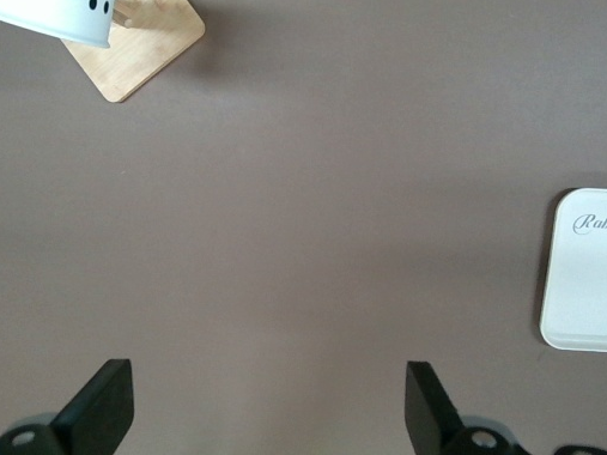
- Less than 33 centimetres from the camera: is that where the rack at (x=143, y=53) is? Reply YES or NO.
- NO
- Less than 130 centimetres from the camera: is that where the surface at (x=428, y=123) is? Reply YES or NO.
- YES
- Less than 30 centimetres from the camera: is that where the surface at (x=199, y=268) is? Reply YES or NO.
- NO
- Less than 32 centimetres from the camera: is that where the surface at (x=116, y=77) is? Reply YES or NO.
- NO
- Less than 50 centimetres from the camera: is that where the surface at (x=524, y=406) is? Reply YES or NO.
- NO
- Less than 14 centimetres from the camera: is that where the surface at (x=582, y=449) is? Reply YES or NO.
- YES
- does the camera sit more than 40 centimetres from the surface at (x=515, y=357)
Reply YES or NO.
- YES
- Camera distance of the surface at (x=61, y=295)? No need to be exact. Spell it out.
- sixty-six centimetres
